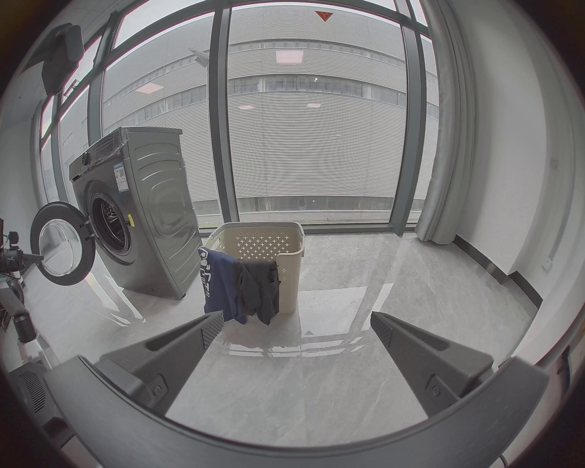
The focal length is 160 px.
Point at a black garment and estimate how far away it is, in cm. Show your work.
Position in the image: (257, 285)
Edges: (236, 291), (278, 293)
Span in the image = sqrt((278 - 236)^2 + (293 - 291)^2) = 42 px
True span: about 14.5 cm
Distance = focal length * true span / span in the image = 160 * 14.5 / 42 = 55.2 cm
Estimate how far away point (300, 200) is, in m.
1.299
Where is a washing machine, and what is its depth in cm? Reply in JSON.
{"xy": [159, 212], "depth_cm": 56.9}
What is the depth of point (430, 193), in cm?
102.8
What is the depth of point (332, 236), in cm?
131.1
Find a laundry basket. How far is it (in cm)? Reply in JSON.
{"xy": [271, 241], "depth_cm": 75.5}
